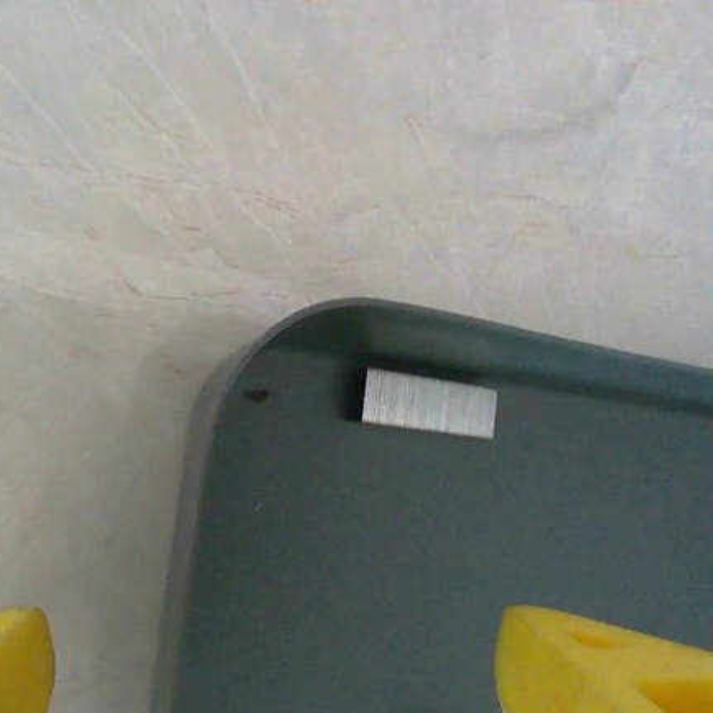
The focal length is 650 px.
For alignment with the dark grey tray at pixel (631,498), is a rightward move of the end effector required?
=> yes
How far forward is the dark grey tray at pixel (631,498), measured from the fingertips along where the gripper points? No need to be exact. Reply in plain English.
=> It's 8 centimeters.
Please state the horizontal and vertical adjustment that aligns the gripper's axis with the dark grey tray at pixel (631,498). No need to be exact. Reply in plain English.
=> Shift 10 centimeters right and 3 centimeters down.
